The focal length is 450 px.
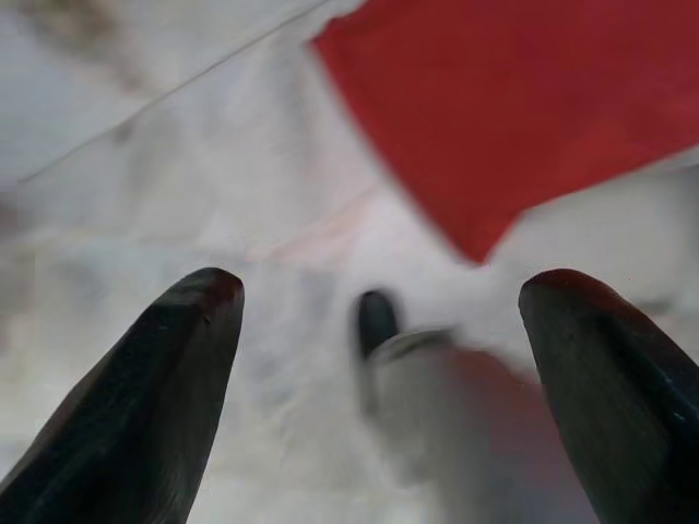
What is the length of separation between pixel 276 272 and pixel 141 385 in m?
0.56

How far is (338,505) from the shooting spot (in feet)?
1.98

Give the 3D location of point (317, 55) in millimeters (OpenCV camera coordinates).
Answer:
(-47, -279, 602)

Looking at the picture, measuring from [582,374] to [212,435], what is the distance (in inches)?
2.70

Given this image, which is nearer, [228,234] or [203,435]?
[203,435]

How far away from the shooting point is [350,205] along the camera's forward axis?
2.016 feet

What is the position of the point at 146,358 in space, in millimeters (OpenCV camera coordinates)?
(-29, 14, 62)

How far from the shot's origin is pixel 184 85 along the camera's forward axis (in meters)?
0.62

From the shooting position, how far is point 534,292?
9.6 cm

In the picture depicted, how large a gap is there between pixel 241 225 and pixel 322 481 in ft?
1.22

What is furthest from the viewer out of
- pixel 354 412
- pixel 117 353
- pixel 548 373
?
pixel 354 412

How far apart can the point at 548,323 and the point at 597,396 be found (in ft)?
0.07

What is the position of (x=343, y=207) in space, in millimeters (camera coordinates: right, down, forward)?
(-12, -72, 615)

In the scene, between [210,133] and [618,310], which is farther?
[210,133]

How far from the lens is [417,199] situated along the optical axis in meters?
0.59

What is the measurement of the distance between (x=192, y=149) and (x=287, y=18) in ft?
0.75

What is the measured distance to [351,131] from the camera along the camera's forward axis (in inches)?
24.18

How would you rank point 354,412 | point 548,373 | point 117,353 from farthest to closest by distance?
1. point 354,412
2. point 548,373
3. point 117,353

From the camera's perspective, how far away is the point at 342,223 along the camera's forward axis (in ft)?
2.02

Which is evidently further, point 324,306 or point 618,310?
point 324,306

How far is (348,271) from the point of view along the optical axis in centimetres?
61.4

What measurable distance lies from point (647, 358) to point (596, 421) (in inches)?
0.59

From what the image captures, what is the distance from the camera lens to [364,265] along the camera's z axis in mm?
614
